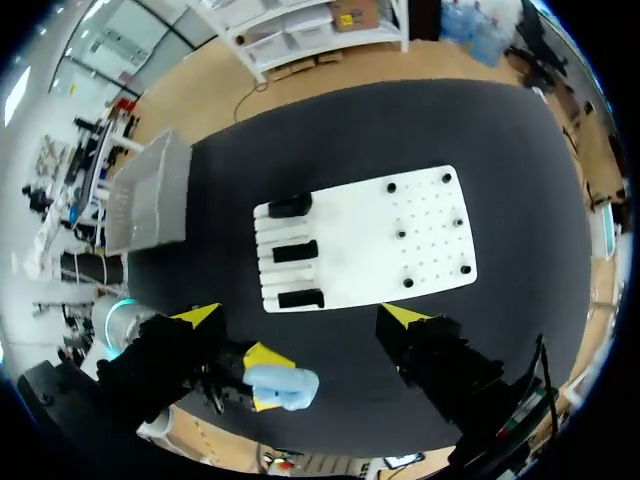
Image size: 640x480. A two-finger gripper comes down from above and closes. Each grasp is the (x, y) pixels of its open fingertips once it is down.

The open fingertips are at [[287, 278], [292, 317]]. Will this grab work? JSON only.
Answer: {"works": true}

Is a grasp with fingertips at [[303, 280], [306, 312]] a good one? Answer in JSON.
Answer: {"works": true}

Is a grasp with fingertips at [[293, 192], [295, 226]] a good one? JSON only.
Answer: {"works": true}

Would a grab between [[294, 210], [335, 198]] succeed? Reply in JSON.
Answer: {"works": false, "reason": "finger_hits_object"}

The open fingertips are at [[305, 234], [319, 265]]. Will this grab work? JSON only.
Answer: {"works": true}

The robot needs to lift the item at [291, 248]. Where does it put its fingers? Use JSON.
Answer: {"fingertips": [[297, 237], [302, 268]]}

